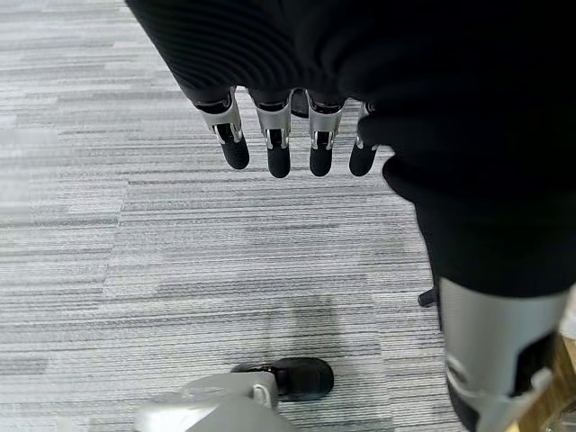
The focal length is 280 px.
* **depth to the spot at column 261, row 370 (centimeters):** 47.8
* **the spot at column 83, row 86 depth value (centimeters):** 73.0
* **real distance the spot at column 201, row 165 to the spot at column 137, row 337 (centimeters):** 37.6
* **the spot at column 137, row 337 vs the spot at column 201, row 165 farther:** spot at column 201, row 165
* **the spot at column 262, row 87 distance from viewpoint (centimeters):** 8.5
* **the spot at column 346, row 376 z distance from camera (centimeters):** 49.6
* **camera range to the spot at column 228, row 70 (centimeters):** 8.0
